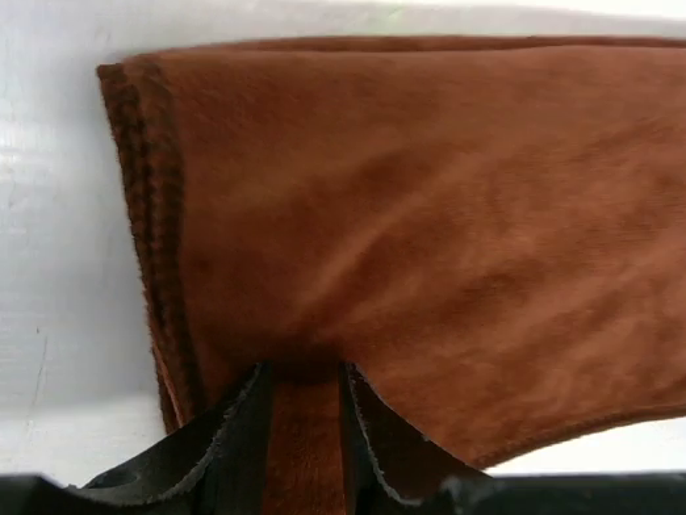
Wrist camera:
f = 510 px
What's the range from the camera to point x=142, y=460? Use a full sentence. The z-distance from the camera to point x=142, y=460 is 3.1in.
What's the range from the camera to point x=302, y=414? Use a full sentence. The z-distance from the camera to point x=302, y=414 is 6.2in.
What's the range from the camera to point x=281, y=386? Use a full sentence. The z-distance from the camera to point x=281, y=386 is 6.0in.
